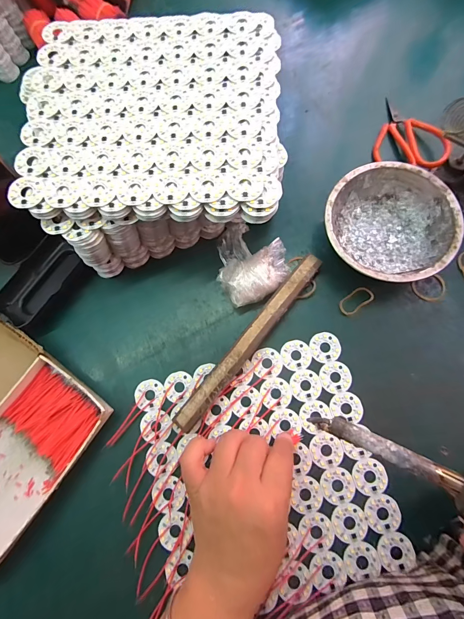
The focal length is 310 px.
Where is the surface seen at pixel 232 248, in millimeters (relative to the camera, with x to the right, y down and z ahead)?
(0, -68, 342)

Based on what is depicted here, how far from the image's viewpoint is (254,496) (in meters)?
0.22

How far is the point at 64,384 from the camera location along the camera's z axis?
12.42 inches

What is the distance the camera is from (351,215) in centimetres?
34.4

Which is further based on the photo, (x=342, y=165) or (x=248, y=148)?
(x=342, y=165)

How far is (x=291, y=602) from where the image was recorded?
0.857 feet

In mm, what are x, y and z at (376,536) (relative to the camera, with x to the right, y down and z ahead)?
(127, 199, 271)

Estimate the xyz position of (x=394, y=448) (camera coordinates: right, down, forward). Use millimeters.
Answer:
(111, 96, 212)

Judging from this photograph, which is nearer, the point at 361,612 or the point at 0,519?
the point at 361,612

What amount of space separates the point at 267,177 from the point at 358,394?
0.22 meters

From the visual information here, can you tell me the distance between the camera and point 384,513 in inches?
10.81

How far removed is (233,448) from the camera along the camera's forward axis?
0.827ft

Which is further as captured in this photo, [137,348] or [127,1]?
[127,1]

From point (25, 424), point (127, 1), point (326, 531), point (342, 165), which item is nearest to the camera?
point (326, 531)

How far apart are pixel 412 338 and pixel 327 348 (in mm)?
87

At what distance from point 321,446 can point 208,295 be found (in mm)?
188

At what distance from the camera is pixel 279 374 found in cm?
31.2

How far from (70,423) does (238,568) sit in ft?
0.65

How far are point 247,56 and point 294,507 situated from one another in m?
0.42

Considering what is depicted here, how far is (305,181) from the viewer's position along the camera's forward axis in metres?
0.37

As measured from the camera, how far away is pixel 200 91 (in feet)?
0.92

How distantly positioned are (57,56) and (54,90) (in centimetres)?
4.2

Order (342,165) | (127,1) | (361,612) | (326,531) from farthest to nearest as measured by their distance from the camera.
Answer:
(127,1)
(342,165)
(326,531)
(361,612)
